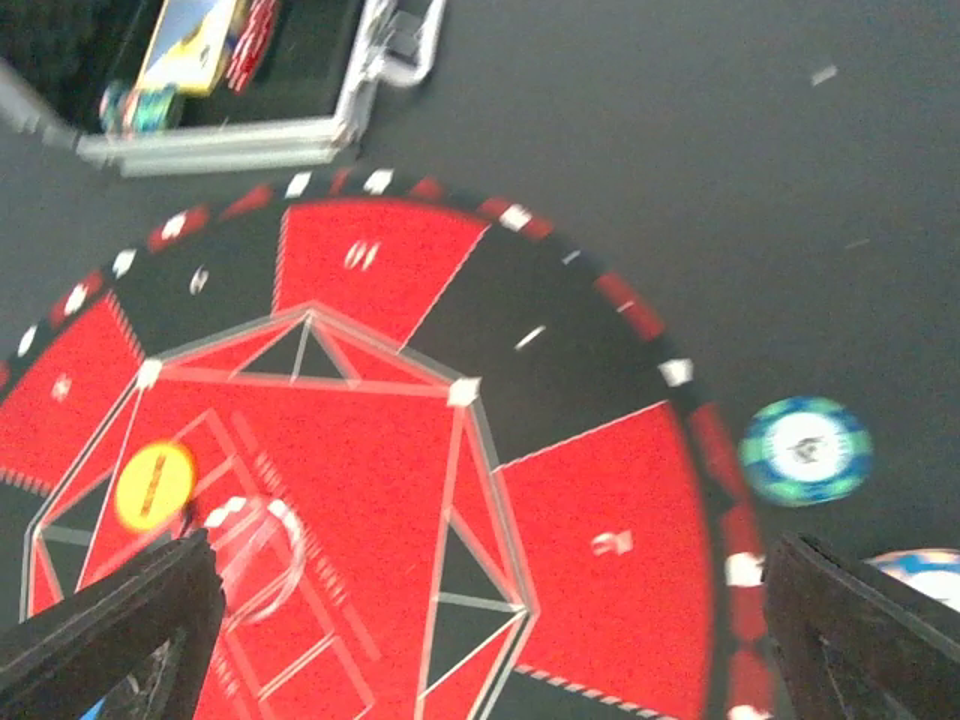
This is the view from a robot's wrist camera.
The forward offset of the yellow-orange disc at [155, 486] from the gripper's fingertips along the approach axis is 18.9 cm.
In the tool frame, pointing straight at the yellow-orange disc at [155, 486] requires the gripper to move down.
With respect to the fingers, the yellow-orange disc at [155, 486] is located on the left.
